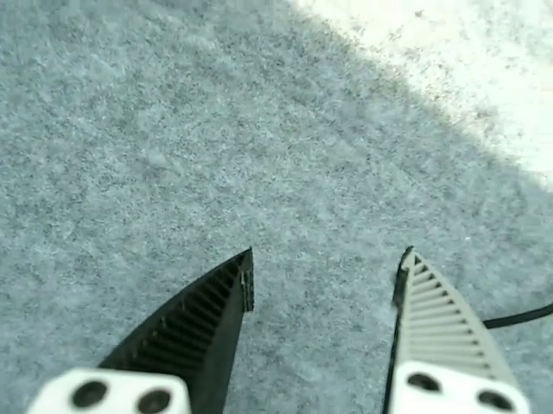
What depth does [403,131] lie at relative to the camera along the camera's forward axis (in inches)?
6.00

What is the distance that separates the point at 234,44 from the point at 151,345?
10.4 cm

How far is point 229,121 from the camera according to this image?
0.481 feet

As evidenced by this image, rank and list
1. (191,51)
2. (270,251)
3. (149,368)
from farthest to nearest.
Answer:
(270,251)
(191,51)
(149,368)

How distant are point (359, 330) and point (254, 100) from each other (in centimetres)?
11.0

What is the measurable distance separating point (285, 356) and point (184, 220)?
7.8cm

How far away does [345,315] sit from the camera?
17.3cm

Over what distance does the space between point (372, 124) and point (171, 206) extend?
0.279ft

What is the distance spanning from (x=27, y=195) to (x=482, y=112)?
17.9 centimetres

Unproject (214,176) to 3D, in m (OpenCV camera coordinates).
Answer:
(-0.024, -0.012, 0.152)

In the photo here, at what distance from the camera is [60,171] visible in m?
0.149

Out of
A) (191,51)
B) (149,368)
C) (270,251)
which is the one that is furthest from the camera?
(270,251)

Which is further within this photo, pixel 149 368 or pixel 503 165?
pixel 503 165

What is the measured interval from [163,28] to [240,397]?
0.159 meters

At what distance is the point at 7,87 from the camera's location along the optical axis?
0.458 feet

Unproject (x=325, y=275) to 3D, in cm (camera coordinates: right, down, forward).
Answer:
(2.1, 3.0, 16.7)

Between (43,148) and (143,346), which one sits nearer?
(143,346)

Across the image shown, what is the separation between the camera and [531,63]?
149 mm

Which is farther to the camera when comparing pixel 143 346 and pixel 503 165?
pixel 503 165

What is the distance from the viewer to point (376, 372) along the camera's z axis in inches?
7.17

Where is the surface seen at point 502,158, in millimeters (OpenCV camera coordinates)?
(91, -20, 158)

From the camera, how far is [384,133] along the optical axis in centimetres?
15.2

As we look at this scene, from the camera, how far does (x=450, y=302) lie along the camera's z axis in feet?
0.331
